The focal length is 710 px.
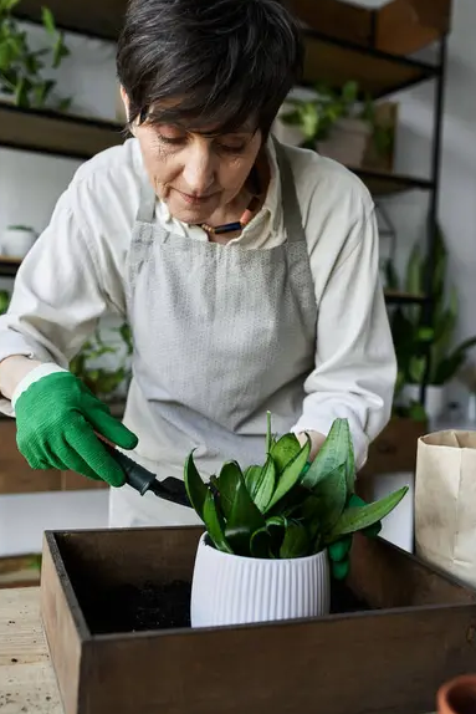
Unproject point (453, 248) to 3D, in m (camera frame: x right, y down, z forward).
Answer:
(0.86, -0.44, 2.86)

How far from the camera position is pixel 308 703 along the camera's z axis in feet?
1.77

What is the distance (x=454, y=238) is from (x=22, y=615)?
2.50 meters

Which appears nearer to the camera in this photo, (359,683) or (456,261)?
(359,683)

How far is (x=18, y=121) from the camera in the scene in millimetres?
1905

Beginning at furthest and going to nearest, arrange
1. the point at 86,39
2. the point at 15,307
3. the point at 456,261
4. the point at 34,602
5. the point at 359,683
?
1. the point at 456,261
2. the point at 86,39
3. the point at 15,307
4. the point at 34,602
5. the point at 359,683

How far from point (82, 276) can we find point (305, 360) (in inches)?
14.4

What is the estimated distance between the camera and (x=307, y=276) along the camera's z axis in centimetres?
108

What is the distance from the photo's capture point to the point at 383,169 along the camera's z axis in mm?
2452

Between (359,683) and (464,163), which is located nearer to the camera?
(359,683)

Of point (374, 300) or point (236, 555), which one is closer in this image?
point (236, 555)

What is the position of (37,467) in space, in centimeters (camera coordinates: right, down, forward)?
(-24, 13, 86)

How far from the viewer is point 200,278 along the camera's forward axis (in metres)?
1.07

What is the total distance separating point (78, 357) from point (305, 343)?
105 cm

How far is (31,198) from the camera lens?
7.13 feet

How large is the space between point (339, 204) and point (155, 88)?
376 mm

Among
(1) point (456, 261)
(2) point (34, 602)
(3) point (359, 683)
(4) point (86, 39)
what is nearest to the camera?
(3) point (359, 683)

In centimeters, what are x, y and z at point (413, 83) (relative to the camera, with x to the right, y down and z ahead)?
(63, -98, 256)

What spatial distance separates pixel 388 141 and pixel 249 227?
1.59 meters

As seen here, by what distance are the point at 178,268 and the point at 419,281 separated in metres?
1.69

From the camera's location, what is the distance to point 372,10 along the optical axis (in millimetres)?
2637

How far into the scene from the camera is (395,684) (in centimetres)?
57

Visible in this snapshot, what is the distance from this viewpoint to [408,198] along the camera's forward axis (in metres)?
2.78
